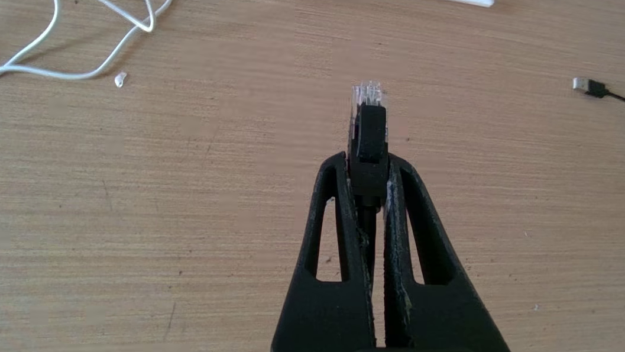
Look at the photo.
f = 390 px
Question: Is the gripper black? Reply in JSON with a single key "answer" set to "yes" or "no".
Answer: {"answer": "yes"}

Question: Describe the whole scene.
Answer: A black two-fingered gripper reaches in from the bottom, holding a small black piece with a clear end between its fingertips. Beneath it is a brown wood-grain surface, with a loose white cable at the upper left and a plug on a black cable at the right edge. Part of a white object shows at the top edge, and a tiny whitish bit lies near the white cable.

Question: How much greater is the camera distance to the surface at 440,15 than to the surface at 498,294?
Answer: Approx. 4.2 centimetres.

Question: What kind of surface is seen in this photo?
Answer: It is a light brown wood-grain surface with some small marks and specks.

